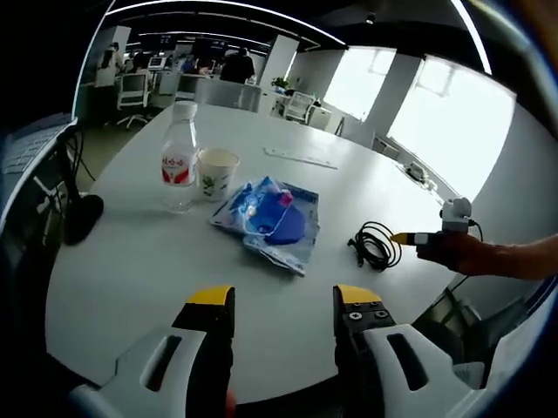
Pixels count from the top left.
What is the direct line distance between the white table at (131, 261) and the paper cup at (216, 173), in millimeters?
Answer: Looks like 191 mm.
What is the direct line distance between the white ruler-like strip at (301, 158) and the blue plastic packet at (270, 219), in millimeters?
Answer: Looks like 387 mm.
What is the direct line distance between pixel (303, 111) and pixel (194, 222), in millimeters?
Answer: Looks like 3503 mm.
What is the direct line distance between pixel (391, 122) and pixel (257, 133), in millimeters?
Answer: Looks like 2842 mm.
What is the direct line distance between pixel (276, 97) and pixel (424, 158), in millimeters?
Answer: Looks like 2745 mm.
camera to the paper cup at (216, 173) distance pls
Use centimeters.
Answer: Depth: 28.0 cm.
